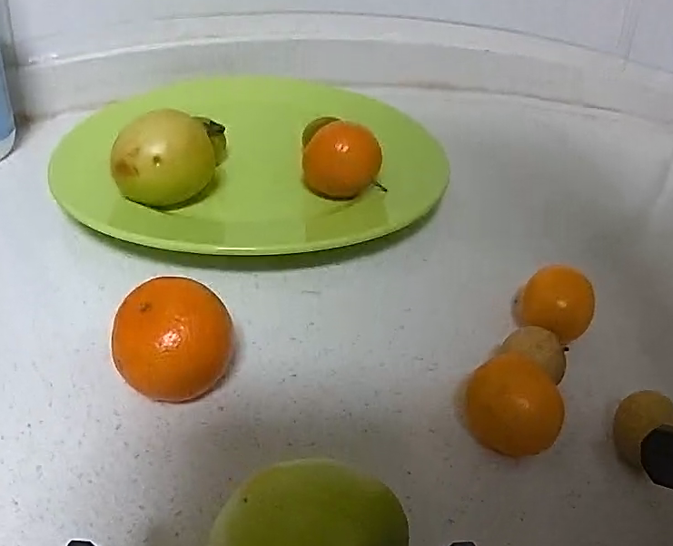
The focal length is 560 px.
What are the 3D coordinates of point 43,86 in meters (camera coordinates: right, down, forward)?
(-0.213, -0.154, 0.367)

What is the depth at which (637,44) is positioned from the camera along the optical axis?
0.526 metres

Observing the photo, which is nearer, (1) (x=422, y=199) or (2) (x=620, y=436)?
(2) (x=620, y=436)

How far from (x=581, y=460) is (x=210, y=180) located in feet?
0.737

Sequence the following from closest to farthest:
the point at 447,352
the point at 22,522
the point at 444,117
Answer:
the point at 22,522 < the point at 447,352 < the point at 444,117

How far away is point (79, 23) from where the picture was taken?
362mm

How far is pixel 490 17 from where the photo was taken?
0.468 m

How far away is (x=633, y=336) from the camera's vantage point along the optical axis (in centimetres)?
24.3

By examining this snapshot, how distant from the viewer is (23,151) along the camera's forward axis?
0.336 m

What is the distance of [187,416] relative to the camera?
0.580 feet

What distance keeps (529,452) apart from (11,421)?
0.585 feet

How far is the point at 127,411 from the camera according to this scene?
6.94 inches

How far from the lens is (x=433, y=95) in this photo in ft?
1.526

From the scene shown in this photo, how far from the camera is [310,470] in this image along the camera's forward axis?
121mm

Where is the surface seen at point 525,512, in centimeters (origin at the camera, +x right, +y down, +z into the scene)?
(6.4, 7.4, 16.2)

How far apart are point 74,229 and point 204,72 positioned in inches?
8.05

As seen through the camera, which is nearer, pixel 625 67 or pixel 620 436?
pixel 620 436

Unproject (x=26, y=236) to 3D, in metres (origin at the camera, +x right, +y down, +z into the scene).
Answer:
(-0.156, -0.026, 0.255)

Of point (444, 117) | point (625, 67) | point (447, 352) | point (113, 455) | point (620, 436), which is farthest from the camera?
point (625, 67)

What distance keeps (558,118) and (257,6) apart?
10.97 inches

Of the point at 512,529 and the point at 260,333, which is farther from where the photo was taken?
the point at 260,333

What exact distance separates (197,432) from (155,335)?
0.036 metres

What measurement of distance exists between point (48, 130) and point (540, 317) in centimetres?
34.8
